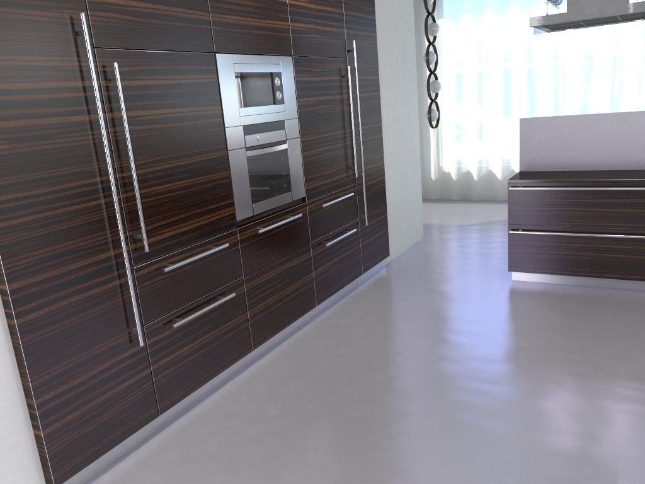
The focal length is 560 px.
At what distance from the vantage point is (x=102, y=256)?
252 centimetres

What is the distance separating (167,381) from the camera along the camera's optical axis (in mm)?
2905

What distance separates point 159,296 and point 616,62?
252 inches

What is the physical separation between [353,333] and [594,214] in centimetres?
203

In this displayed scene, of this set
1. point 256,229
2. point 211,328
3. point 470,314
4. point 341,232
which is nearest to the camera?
point 211,328

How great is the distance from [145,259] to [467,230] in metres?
4.49

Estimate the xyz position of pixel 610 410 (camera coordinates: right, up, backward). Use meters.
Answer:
(1.42, -0.83, -2.74)

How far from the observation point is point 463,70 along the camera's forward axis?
7.73 m

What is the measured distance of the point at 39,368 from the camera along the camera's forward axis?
2.28m

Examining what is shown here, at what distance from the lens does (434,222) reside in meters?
7.01

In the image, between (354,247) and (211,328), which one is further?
(354,247)

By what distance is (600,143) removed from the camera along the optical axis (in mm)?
4473

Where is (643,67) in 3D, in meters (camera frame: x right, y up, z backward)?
(3.82, 2.08, -6.66)

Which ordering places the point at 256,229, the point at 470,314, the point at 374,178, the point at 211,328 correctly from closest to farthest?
the point at 211,328 → the point at 256,229 → the point at 470,314 → the point at 374,178

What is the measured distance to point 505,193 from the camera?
7.84 meters

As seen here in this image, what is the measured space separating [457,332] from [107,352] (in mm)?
2259

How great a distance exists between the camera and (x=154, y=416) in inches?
112

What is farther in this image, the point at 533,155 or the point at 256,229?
the point at 533,155

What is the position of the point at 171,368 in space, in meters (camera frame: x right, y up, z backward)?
(-0.79, -0.66, -2.92)

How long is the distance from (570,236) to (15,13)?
3.88m

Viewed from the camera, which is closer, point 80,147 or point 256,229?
point 80,147

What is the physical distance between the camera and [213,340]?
10.5 ft

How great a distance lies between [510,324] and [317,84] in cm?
218
